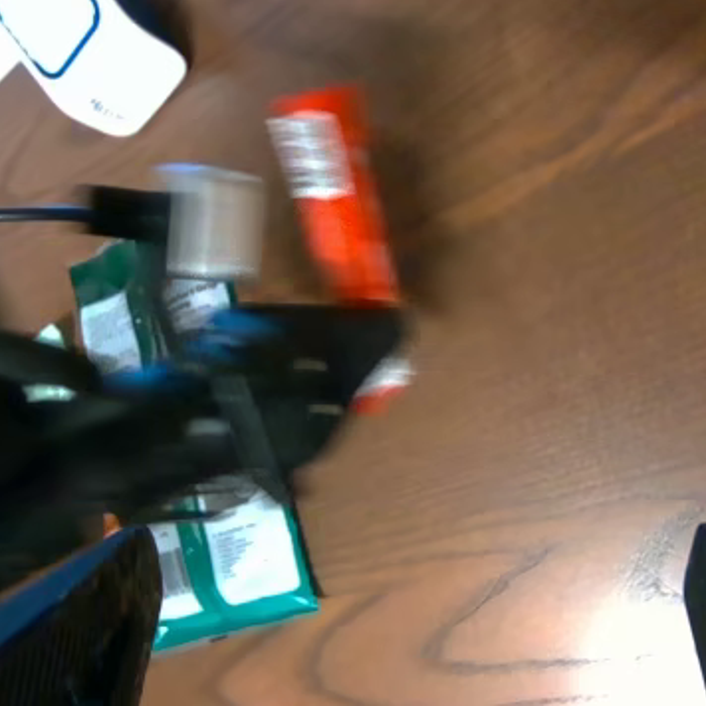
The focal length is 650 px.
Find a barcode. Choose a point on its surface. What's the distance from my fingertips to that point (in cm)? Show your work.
Where the fingertips would meet: pixel (413, 582), depth: about 9.5 cm
Barcode: pixel (304, 131), depth: about 27.1 cm
Forward = object depth - fingertip depth = 27.1 - 9.5 = 17.6 cm
Right of the fingertips: about -4.6 cm
Down from the fingertips: about -12.5 cm
Straight-line distance = sqrt(forward^2 + right^2 + down^2) = sqrt(17.6^2 + (-4.6)^2 + (-12.5)^2) = 22.1 cm
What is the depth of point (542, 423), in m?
0.35
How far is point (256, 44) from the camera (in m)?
0.45
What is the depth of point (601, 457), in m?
0.34
